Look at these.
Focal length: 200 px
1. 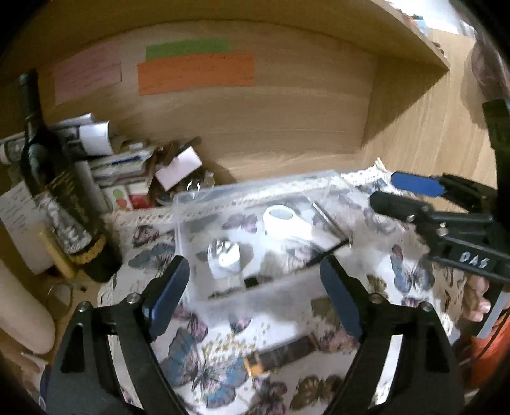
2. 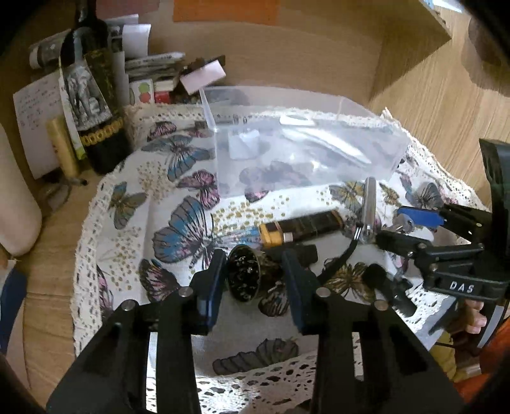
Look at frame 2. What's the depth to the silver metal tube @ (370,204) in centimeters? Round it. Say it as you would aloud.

eighteen centimetres

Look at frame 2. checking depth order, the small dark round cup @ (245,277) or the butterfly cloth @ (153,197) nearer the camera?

the small dark round cup

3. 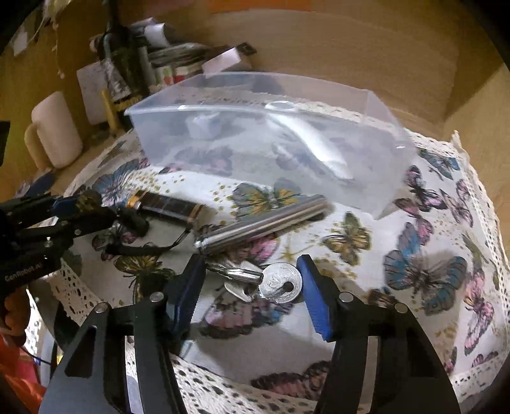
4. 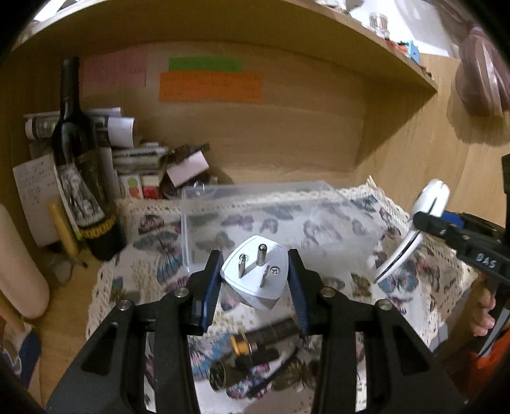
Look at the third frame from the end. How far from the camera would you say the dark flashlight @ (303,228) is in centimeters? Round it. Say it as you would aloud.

fifteen centimetres

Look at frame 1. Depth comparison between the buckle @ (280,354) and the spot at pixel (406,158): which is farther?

the spot at pixel (406,158)

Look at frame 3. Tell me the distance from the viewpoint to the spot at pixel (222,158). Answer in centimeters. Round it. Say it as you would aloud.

sixteen centimetres

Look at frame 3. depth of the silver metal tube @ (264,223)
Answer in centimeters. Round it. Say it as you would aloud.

fourteen centimetres

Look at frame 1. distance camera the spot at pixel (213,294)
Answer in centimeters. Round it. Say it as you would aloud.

twenty-one centimetres

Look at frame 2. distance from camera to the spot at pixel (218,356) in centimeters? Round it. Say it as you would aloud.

nine centimetres

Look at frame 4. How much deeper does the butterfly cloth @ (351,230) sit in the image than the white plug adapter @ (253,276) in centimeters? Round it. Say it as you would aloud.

twenty centimetres

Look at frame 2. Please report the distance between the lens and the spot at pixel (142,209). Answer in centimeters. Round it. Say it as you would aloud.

sixteen centimetres

